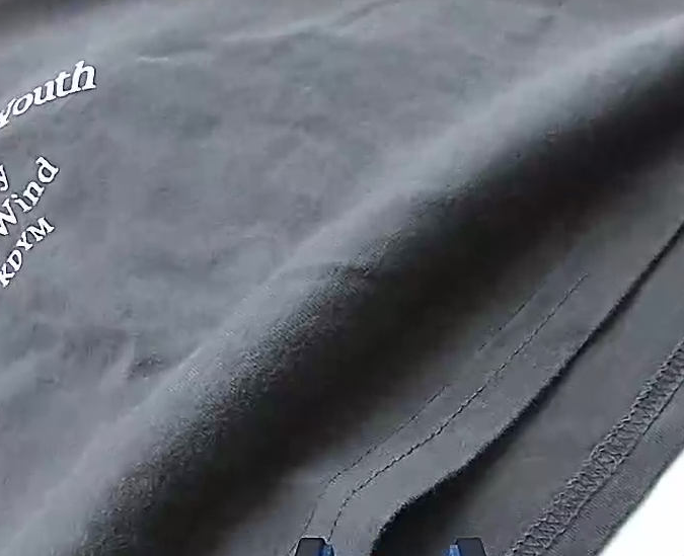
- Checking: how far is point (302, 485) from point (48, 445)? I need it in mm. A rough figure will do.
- 70mm.
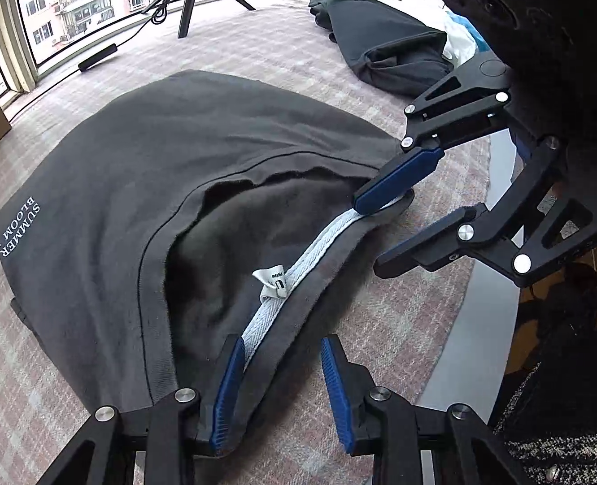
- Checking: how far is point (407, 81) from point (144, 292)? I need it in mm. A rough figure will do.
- 349mm.
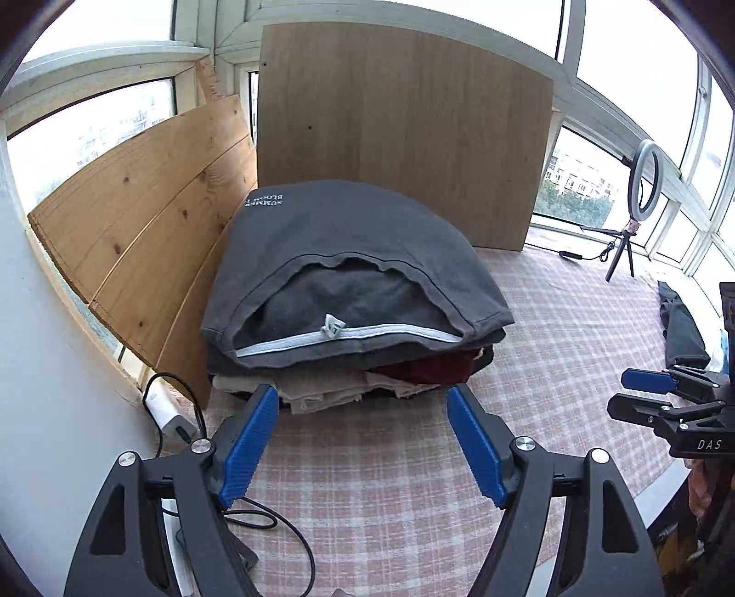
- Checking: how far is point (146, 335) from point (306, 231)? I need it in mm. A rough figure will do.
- 181mm.
